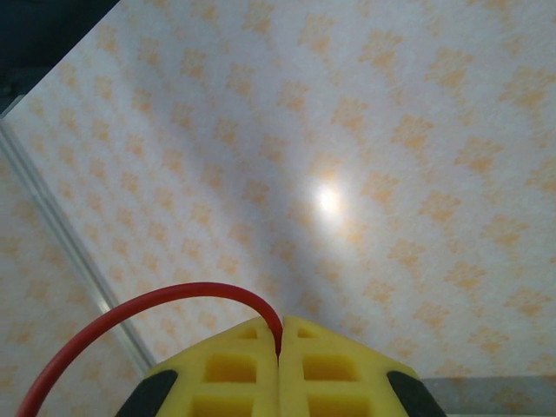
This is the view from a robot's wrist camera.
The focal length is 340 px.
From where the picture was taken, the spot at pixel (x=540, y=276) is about 49 centimetres away.
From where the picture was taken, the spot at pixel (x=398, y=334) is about 62 centimetres away.
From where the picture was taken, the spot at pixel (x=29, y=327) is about 77 centimetres away.
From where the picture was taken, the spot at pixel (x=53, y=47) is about 297 centimetres away.
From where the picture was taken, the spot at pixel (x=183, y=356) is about 7 centimetres away.
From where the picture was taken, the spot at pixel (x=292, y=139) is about 56 centimetres away.
